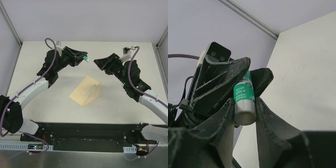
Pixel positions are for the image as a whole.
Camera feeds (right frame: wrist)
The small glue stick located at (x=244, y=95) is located 1.0cm from the end effector's fingertips.
